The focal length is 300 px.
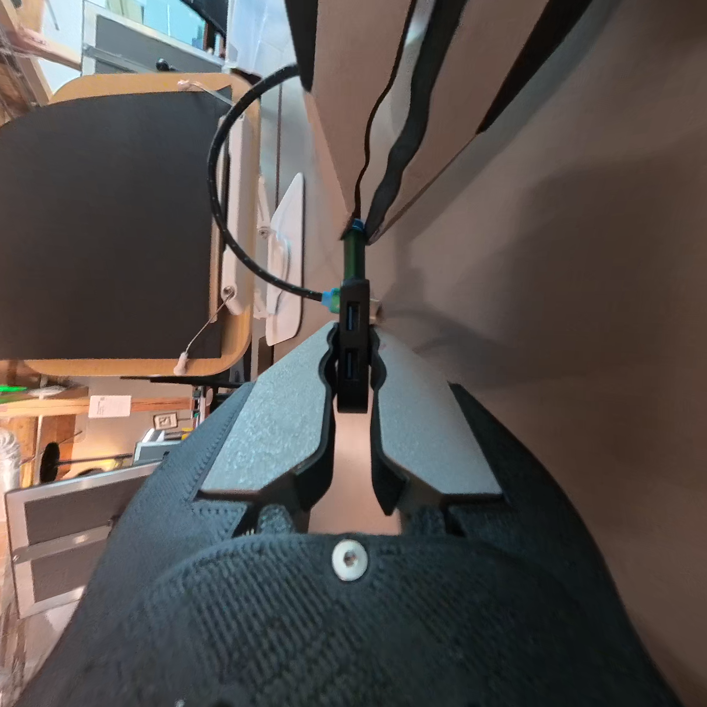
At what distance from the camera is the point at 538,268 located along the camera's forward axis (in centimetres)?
12.4

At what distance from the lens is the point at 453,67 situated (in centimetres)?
9.3

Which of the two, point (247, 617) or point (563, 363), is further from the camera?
point (563, 363)

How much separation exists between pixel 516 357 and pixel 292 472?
109 millimetres

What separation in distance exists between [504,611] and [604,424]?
0.09 metres

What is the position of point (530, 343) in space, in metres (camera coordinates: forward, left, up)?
(0.126, -0.075, 0.004)

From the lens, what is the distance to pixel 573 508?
6.1 cm

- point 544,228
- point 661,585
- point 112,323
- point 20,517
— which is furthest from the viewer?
point 20,517

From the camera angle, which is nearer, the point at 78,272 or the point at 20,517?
the point at 78,272

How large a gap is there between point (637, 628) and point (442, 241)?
17.5 centimetres

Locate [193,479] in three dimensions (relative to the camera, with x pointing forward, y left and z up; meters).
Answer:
(0.066, 0.036, -0.028)

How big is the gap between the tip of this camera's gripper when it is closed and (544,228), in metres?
0.09

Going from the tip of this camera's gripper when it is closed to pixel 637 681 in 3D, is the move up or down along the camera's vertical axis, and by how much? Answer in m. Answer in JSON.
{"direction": "down", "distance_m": 0.060}

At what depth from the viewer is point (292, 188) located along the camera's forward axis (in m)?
0.42

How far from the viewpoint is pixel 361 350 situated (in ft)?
0.40

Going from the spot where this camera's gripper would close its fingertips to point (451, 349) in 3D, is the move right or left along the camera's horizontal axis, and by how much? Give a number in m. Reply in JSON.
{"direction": "right", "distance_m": 0.054}

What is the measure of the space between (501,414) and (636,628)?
0.07 metres

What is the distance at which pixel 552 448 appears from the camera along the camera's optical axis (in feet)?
0.38

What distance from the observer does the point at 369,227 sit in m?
0.14

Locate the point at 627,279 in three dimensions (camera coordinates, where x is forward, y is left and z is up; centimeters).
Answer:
(9.9, -9.1, 2.5)

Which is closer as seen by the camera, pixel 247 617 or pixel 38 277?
pixel 247 617

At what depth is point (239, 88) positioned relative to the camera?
1.029 ft

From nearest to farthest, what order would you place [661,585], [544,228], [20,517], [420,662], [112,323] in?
[420,662], [661,585], [544,228], [112,323], [20,517]

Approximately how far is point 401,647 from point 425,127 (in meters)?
0.14

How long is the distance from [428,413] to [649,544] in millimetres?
82

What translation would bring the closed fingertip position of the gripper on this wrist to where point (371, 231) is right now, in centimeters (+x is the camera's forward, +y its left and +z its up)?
(-1.0, -0.9, 4.4)

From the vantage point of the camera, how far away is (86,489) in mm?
579
